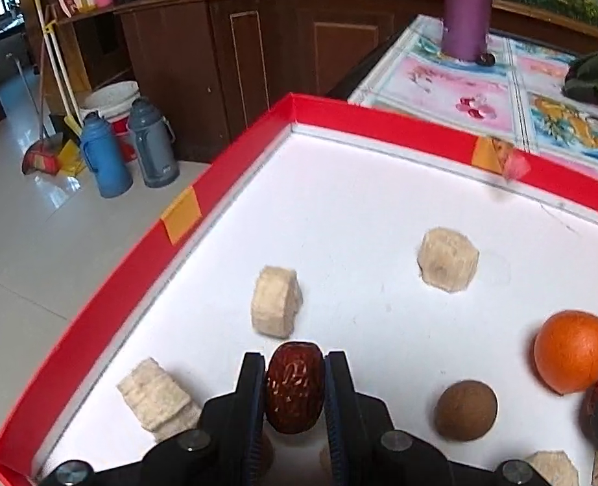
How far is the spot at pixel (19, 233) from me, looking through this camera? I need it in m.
1.379 m.
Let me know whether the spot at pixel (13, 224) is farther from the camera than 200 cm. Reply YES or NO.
NO
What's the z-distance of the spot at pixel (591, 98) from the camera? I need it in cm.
Around 34.6 cm.
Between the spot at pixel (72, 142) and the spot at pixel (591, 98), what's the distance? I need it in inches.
About 79.7 in.
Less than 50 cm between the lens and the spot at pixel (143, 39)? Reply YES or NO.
NO
